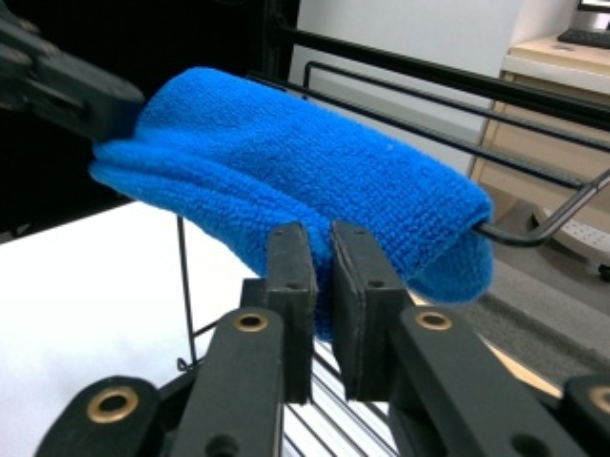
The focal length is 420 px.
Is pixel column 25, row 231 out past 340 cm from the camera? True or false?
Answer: False.
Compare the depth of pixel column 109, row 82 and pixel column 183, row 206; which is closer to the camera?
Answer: Pixel column 183, row 206.
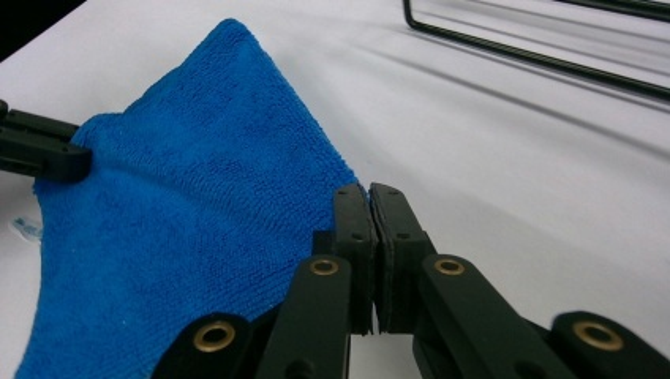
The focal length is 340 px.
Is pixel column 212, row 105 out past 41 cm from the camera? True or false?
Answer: False.
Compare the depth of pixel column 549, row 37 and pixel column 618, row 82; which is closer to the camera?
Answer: Pixel column 618, row 82.
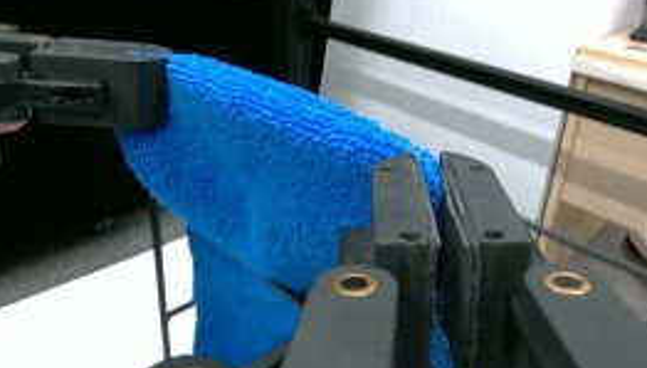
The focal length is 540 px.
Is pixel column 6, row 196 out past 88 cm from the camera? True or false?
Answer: True.
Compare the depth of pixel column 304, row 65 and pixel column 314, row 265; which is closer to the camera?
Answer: Pixel column 314, row 265.
